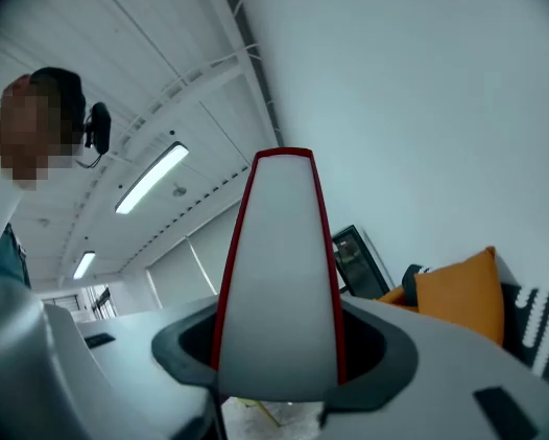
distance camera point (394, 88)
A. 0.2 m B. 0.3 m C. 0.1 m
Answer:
B
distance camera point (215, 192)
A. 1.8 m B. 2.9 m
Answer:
B
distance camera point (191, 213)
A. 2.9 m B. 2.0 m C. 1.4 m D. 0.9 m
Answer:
A
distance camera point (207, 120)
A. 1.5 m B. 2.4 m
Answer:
A
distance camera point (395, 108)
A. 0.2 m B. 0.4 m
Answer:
B
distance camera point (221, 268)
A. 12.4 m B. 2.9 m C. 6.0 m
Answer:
B
